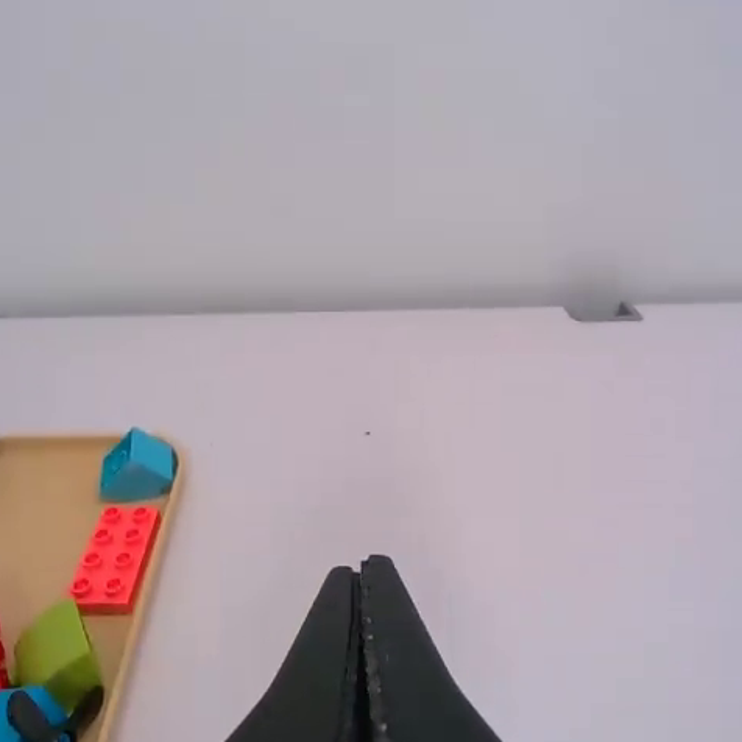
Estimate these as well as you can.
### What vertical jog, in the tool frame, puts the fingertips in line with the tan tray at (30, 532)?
Shift 15.7 centimetres down.

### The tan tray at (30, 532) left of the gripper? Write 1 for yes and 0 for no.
1

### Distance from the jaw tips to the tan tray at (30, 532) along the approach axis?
Looks like 19.6 centimetres.

